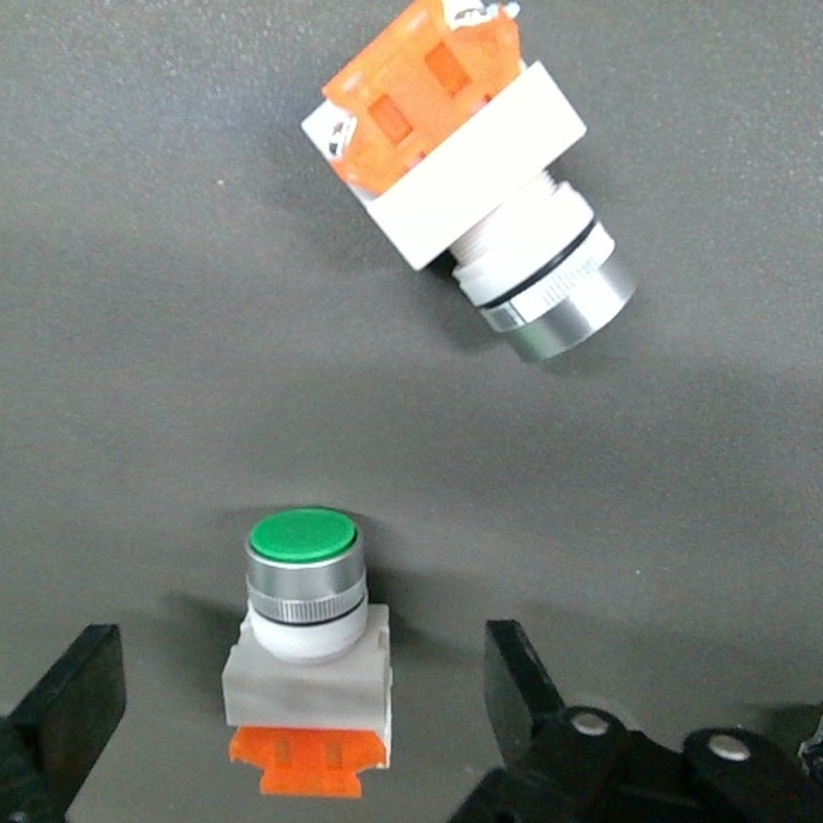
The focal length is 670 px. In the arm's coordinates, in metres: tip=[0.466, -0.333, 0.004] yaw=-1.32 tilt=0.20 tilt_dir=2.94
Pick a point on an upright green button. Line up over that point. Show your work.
Upright green button: pixel (307, 652)
Going straight down, the gripper lands at: (306, 670)
Gap right in the image ≈ 0.003 m
Gap up in the image ≈ 0.016 m
Image right, in the arm's axes = (cos(yaw), sin(yaw)) = (cos(-1.32), sin(-1.32)) = (0.248, -0.969)
Image up, in the arm's axes = (-sin(yaw), cos(yaw)) = (0.969, 0.248)
Move = gap right · image right + gap up · image up = 0.003 · (0.248, -0.969) + 0.016 · (0.969, 0.248) = (0.016, 0.001) m
Target = tip + move = (0.466, -0.333) + (0.016, 0.001) = (0.482, -0.332) m
Distance to move = √(0.016² + 0.001²) = 0.016 m
Lined up to begin with (within 0.02 m)? 0.016 < 0.02, so yes
